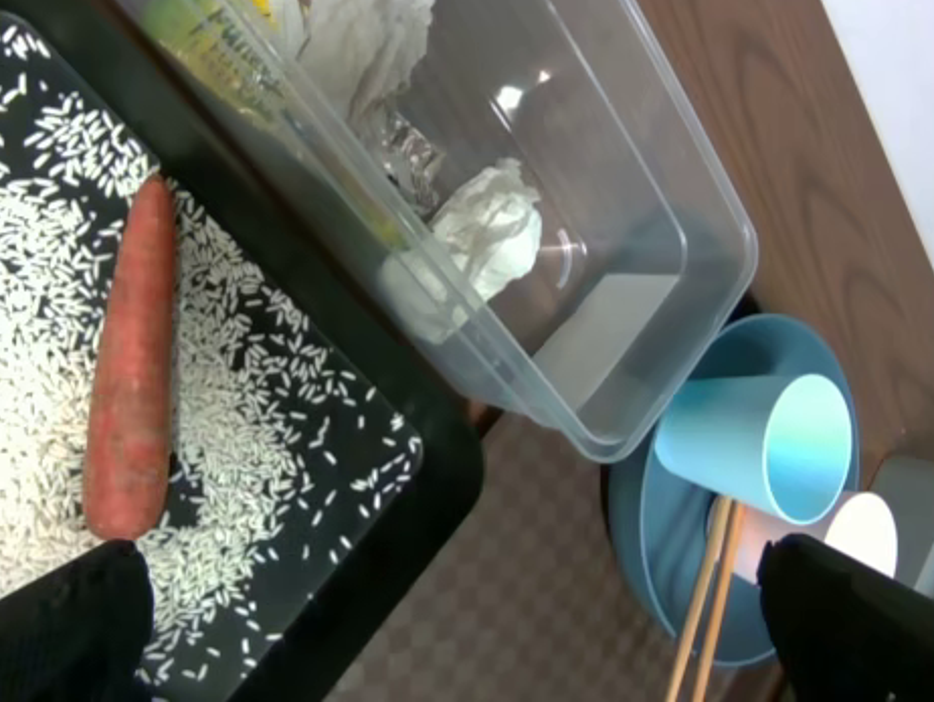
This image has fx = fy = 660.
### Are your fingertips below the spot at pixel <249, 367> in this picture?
yes

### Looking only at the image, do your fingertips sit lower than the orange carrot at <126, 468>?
yes

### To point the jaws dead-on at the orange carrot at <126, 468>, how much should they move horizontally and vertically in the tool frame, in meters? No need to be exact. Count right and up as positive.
-0.11, -0.07

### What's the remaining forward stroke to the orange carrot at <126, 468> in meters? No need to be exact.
0.11

